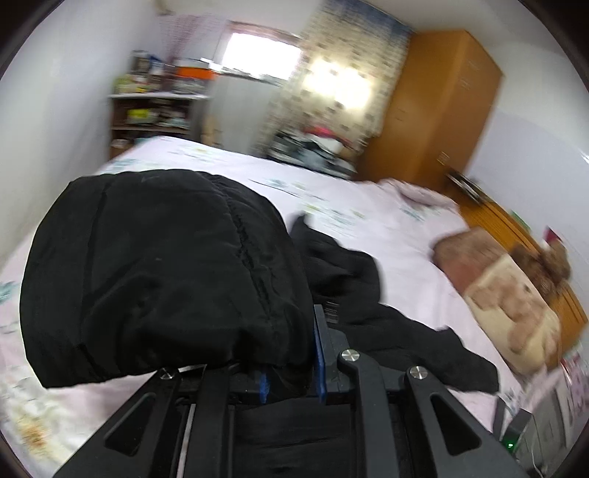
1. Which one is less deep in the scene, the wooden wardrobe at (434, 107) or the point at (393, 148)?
the wooden wardrobe at (434, 107)
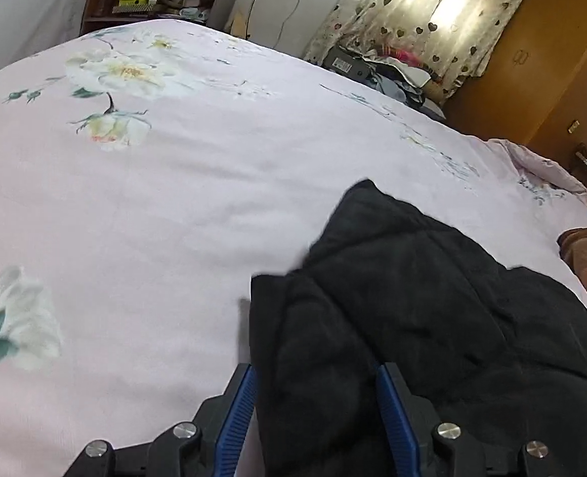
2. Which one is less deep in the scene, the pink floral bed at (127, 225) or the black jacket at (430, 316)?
the black jacket
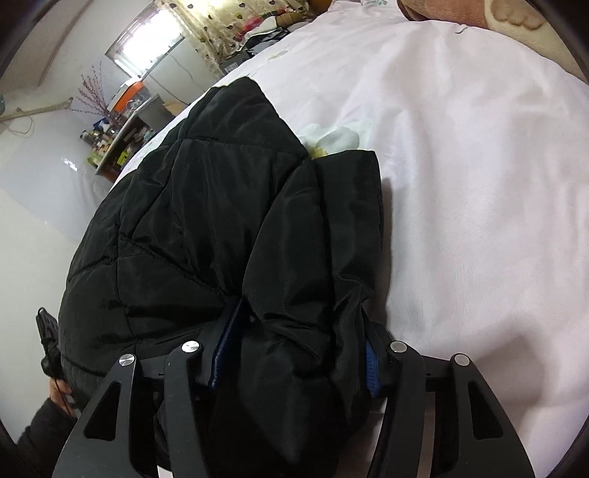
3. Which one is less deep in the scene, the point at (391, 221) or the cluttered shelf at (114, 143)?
the point at (391, 221)
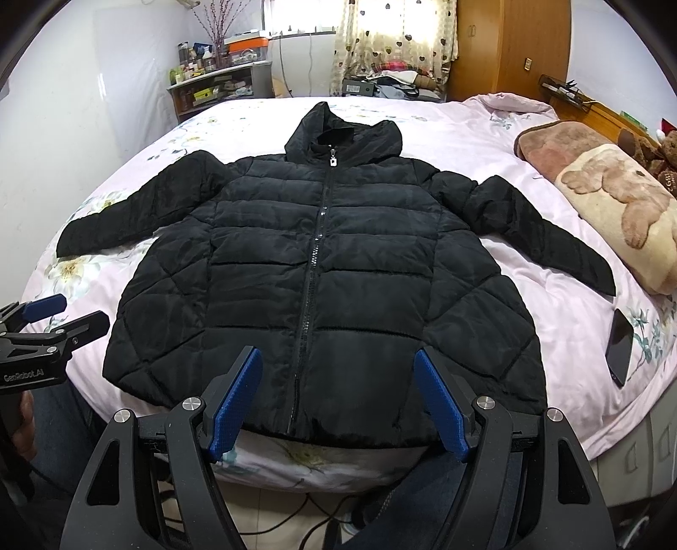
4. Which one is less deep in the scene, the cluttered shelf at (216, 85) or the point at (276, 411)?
the point at (276, 411)
